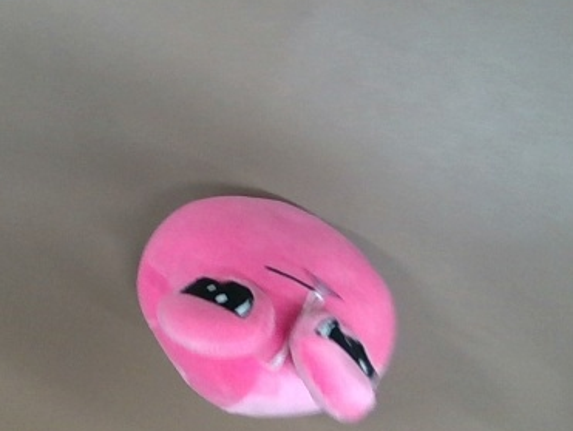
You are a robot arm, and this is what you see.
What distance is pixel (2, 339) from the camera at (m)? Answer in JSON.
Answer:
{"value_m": 0.534}
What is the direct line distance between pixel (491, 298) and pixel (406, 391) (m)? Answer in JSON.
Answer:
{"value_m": 0.102}
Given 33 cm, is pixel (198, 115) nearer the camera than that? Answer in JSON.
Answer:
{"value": false}
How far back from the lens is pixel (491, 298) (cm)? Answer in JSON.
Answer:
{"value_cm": 48.0}
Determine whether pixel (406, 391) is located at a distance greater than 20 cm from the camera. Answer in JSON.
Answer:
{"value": true}
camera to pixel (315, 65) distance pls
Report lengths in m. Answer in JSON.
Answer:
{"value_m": 0.464}
